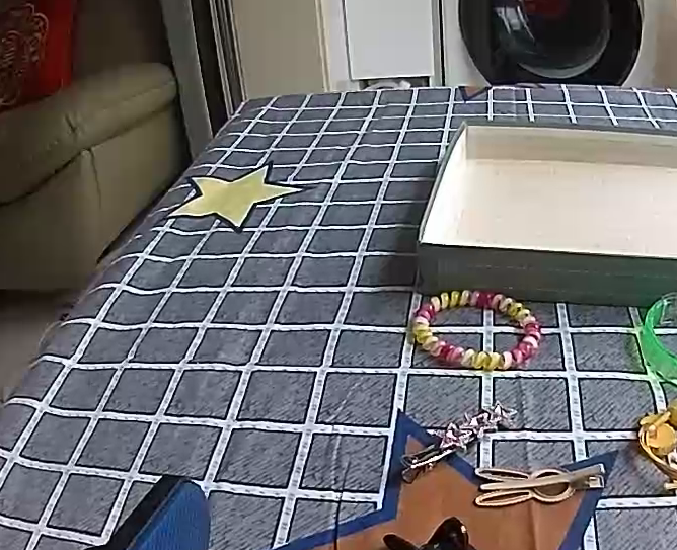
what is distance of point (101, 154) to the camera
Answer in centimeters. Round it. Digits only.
123
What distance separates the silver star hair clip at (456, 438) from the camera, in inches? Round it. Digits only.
11
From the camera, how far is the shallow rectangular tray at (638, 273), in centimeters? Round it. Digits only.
32
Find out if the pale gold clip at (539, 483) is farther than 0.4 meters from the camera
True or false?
false
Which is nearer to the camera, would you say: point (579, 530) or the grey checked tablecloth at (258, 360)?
point (579, 530)
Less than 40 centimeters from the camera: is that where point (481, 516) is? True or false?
true
